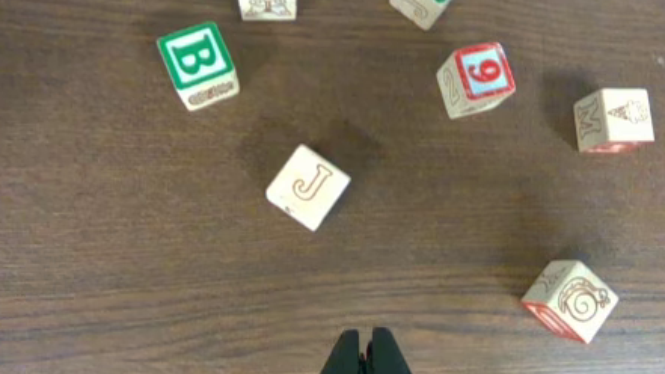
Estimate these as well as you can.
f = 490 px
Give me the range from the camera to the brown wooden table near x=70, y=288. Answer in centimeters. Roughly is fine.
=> 25 centimeters
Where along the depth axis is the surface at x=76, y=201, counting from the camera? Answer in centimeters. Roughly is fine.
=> 26 centimeters
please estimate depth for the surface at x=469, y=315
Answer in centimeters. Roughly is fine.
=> 27 centimeters
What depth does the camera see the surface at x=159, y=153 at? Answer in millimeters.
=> 268 millimeters
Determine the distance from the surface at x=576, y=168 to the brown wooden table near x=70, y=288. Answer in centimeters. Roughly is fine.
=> 29 centimeters
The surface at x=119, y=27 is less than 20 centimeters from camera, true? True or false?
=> false
